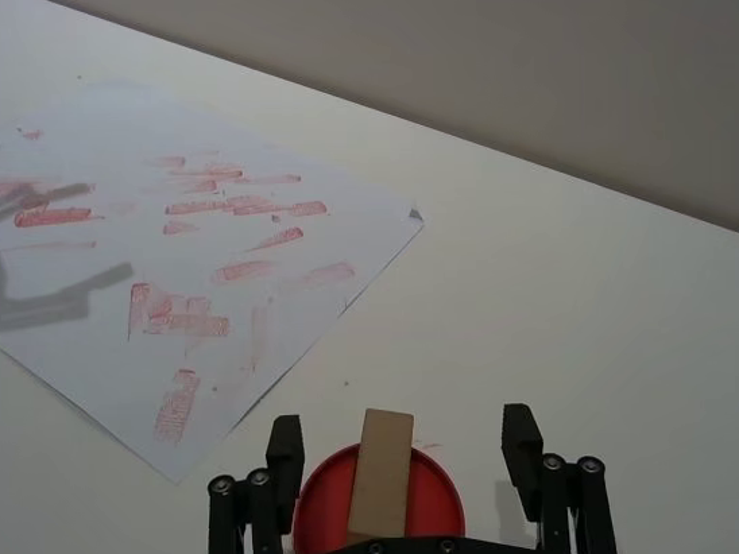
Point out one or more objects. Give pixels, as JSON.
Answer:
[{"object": "stamp", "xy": [382, 469]}]

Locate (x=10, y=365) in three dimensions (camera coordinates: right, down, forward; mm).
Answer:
(-171, 43, 257)

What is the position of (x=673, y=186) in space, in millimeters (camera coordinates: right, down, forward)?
(211, -63, 359)

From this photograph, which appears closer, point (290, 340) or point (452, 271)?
point (290, 340)

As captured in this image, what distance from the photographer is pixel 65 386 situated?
24.9 cm

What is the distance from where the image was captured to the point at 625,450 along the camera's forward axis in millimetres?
232

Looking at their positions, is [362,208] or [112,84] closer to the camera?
[362,208]

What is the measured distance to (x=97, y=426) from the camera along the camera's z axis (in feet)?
0.777

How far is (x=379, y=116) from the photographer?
1.353 ft

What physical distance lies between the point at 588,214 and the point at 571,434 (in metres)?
0.160

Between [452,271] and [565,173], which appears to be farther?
[565,173]

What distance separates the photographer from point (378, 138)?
0.392 meters

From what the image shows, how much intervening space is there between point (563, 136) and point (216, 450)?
1.006ft

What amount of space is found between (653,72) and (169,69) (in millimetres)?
368

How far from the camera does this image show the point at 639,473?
0.225 meters

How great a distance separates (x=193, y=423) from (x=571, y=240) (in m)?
0.237

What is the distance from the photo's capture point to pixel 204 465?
0.225 metres

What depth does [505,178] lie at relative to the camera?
364mm
